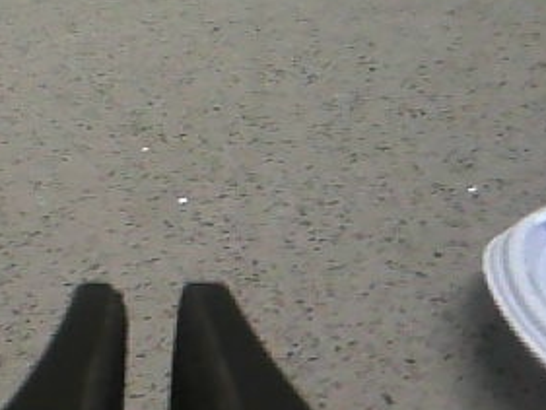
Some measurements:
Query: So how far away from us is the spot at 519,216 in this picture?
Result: About 363mm.
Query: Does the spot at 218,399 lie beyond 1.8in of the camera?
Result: Yep.
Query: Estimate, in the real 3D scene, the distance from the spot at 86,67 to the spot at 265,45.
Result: About 88mm apart.
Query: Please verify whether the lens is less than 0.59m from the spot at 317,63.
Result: Yep.
